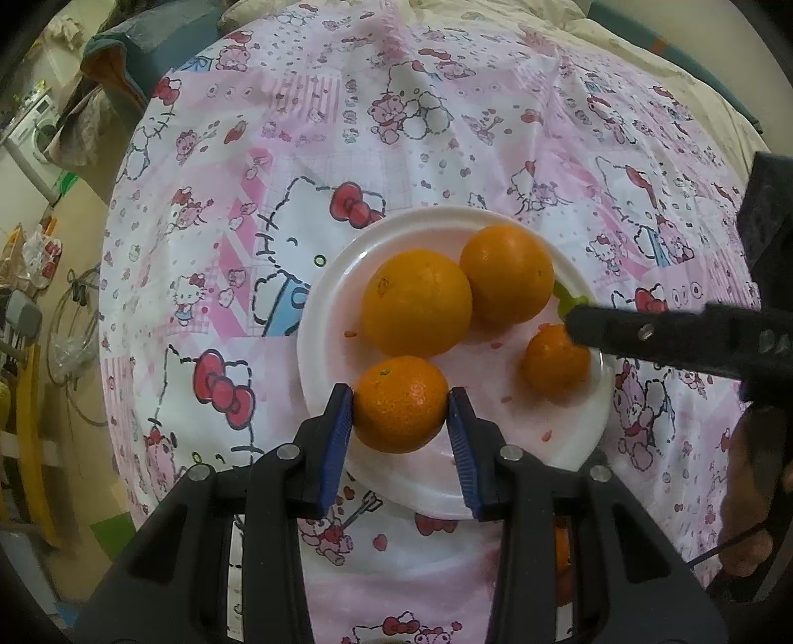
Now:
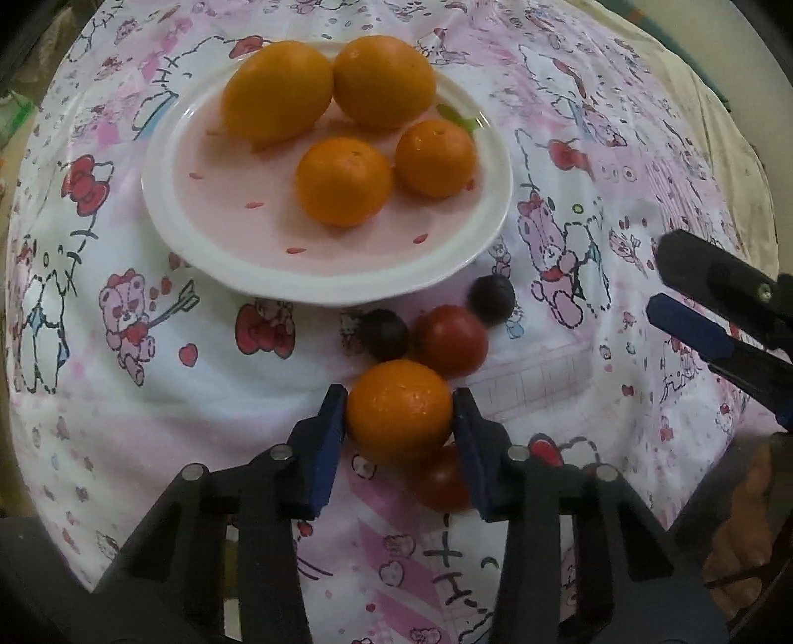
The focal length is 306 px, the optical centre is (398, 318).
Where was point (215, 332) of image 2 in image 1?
[398, 522]
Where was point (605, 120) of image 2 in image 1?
[675, 230]
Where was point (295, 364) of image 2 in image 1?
[459, 534]
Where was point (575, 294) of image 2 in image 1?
[649, 443]
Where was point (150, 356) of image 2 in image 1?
[350, 549]
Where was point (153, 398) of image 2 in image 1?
[352, 571]
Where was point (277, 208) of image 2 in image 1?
hidden
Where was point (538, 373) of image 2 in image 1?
hidden
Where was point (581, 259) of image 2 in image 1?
[656, 413]
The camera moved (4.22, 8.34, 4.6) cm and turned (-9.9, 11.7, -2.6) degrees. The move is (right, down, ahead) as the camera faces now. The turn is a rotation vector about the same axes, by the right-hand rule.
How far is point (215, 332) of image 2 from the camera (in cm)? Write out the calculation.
Same point in image 1: (398, 522)
Lens distortion: too large to triangulate
Depth ≈ 11.1 cm
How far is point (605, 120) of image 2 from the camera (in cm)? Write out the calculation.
Same point in image 1: (675, 230)
Lens distortion: too large to triangulate
Depth ≈ 21.5 cm
